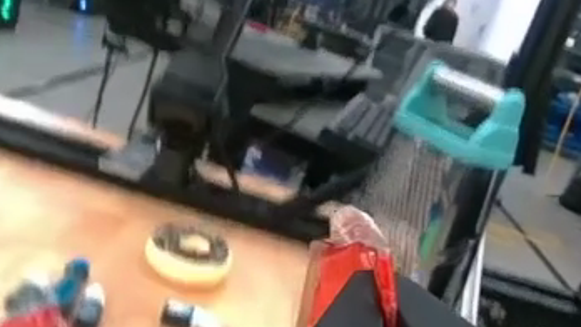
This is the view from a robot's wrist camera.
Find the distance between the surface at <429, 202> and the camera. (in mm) It's 505 mm away.
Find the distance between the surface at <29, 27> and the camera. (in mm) It's 4871 mm away.
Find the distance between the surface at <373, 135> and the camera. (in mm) It's 888 mm away.
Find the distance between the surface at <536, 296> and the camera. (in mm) It's 684 mm away.
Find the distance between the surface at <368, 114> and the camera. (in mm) It's 1048 mm away.
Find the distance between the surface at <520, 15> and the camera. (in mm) It's 4649 mm away.
